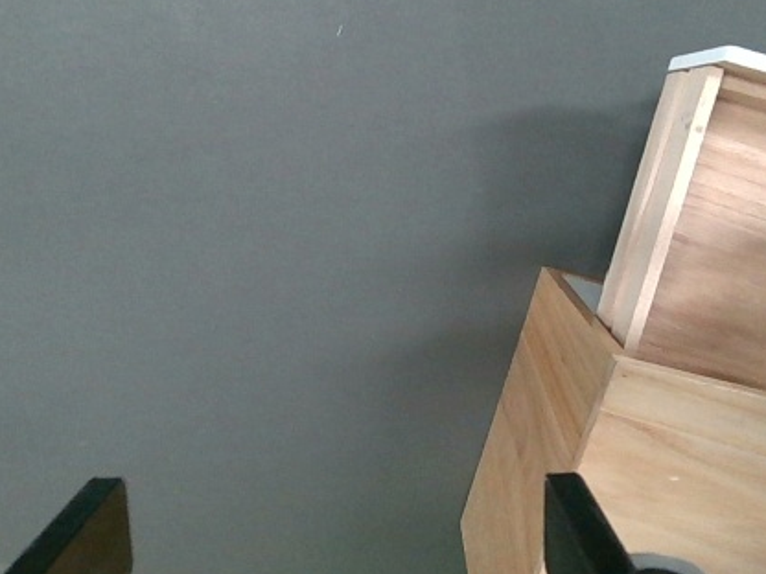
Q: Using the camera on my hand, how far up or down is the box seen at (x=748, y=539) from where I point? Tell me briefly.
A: Roughly 13.3 cm down.
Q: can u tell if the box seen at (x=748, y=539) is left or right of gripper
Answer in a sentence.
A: That's right.
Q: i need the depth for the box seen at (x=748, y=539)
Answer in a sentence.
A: I'd estimate 42.5 cm.
